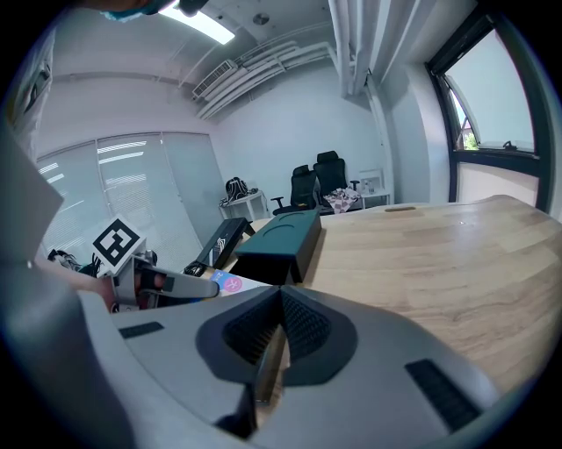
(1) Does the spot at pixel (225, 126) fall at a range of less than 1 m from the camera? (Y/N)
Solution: N.
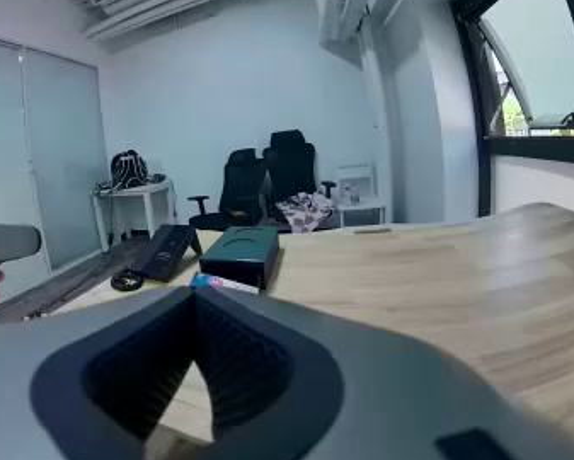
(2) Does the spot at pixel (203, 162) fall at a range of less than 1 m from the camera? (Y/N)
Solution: N.
